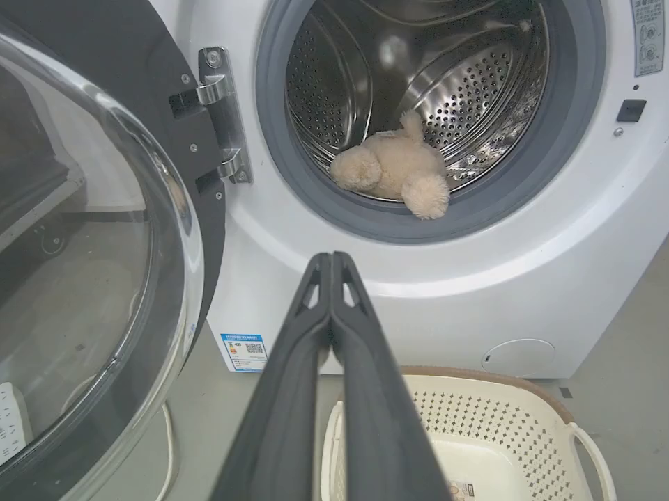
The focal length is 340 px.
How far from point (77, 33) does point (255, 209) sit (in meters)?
0.244

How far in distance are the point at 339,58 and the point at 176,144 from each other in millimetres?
456

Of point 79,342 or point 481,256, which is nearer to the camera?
point 79,342

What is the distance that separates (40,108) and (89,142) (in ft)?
0.092

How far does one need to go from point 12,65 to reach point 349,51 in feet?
1.906

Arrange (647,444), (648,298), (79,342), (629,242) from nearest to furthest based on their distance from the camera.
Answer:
1. (79,342)
2. (629,242)
3. (647,444)
4. (648,298)

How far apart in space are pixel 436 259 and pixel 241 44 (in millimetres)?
333

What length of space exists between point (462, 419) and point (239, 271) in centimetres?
39.5

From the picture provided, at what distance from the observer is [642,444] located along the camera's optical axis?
20.04 inches

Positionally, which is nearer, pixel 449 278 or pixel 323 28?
pixel 449 278

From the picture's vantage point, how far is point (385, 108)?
68.2 centimetres

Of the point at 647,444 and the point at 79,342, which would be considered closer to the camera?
the point at 79,342

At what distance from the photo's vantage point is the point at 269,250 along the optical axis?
0.441m

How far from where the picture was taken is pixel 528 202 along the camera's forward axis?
1.286 ft

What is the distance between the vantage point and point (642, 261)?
0.404m

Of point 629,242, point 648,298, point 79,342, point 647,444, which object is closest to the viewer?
point 79,342

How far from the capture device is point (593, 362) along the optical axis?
62.6cm

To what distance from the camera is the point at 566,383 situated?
599 millimetres

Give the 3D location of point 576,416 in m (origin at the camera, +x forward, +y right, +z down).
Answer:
(0.552, 0.402, 0.277)

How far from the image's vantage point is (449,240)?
432 millimetres

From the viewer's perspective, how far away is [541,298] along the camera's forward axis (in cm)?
45.6

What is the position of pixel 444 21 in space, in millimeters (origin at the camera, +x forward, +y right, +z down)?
(581, 195, -407)

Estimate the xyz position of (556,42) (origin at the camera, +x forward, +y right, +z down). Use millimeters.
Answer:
(314, 216, -203)
